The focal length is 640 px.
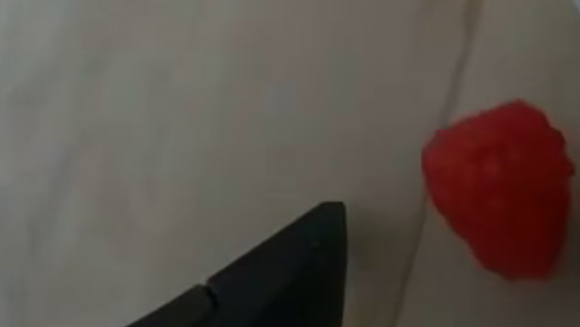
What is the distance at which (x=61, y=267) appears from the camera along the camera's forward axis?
0.130 m

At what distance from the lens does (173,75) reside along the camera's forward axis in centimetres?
12.6

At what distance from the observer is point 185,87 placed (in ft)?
0.410

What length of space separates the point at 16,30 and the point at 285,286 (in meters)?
0.087

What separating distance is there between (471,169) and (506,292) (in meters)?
0.024

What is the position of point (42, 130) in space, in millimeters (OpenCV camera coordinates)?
(-46, -7, 132)

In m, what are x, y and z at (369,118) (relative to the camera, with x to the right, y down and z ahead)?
(0.015, -0.008, 0.115)

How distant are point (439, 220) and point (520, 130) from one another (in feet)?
0.071

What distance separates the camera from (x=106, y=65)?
129 mm

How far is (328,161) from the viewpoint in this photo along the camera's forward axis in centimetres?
11.7

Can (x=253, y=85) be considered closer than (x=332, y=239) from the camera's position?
No

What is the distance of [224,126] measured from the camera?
0.122m

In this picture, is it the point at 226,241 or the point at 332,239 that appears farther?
the point at 226,241

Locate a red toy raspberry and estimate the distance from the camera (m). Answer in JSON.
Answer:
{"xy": [498, 186], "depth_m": 0.099}

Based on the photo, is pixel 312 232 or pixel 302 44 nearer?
pixel 312 232

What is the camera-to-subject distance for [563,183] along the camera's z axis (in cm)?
10.0

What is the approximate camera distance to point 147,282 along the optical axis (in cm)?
12.5

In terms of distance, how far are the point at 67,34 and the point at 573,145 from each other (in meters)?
0.098
